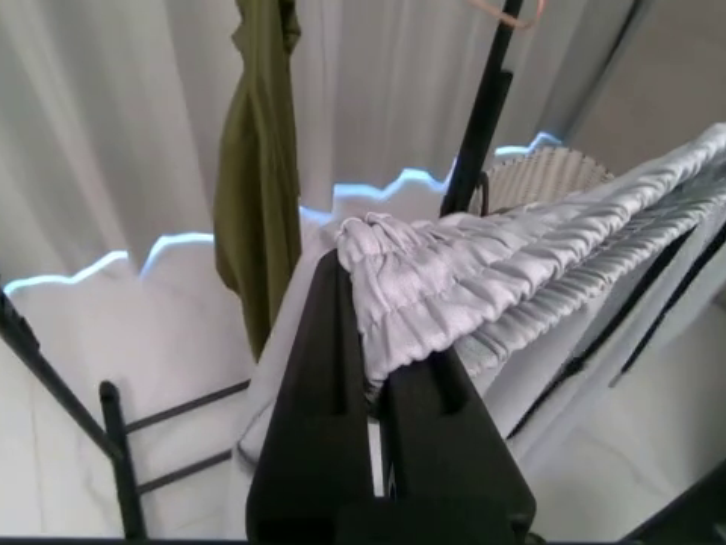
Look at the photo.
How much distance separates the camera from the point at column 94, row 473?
Estimated at 97.8 cm.
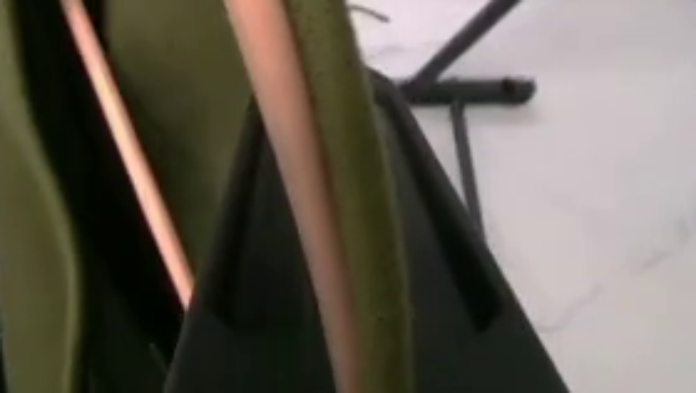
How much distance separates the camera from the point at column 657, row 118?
Estimated at 134.1 cm.
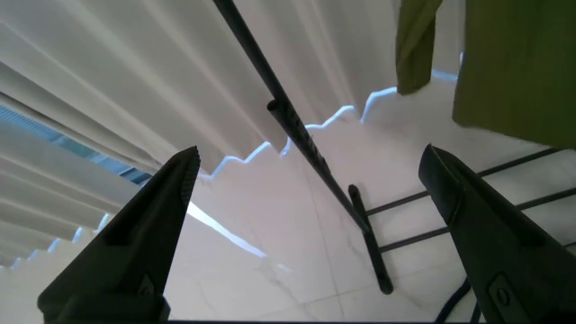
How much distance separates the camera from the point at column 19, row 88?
Estimated at 103.4 cm.
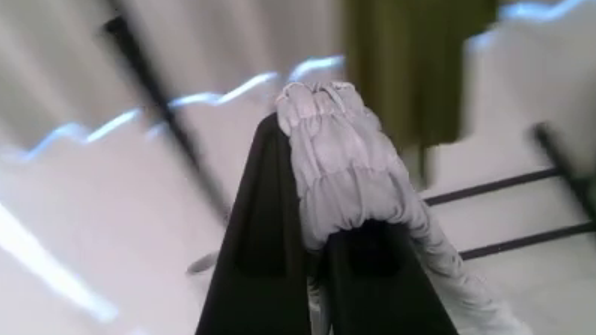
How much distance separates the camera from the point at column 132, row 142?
Estimated at 141.1 cm.
